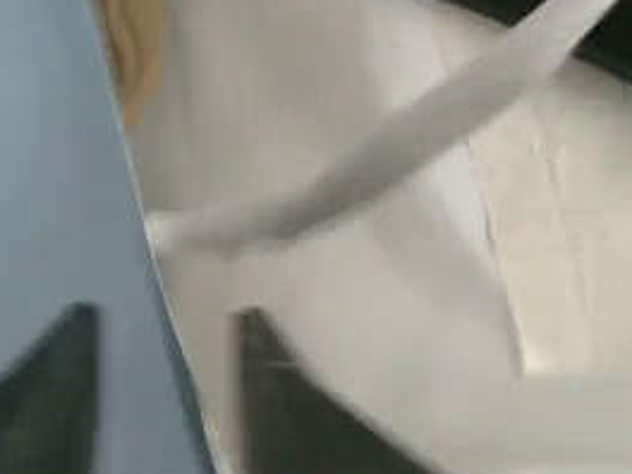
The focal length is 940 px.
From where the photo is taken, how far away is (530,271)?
9.21 inches

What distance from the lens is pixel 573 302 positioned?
233 millimetres

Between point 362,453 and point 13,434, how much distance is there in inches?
1.44

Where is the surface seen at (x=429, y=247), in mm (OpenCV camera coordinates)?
(28, 3, 239)

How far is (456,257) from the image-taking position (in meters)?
0.237

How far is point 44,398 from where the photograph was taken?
4.35 inches

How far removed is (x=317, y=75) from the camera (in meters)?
0.258

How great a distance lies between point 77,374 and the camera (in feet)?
0.424

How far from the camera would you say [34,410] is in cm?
10.4

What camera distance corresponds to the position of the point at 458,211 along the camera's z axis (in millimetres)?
235

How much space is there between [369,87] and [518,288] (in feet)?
0.209

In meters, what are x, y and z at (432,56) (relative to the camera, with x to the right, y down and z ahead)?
(0.029, -0.046, 0.242)

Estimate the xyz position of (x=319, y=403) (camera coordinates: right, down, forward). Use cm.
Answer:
(0.0, 1.8, 10.3)

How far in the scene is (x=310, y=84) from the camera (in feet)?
0.855
